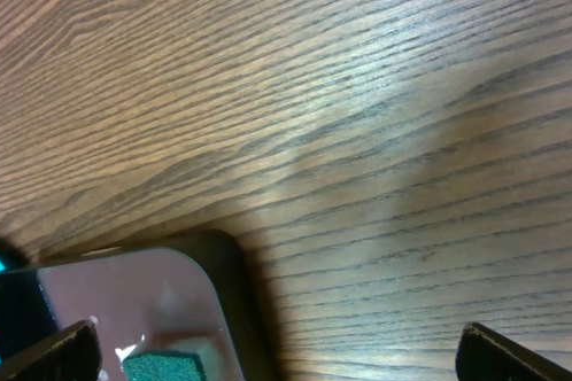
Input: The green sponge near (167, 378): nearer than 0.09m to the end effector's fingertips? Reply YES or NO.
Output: NO
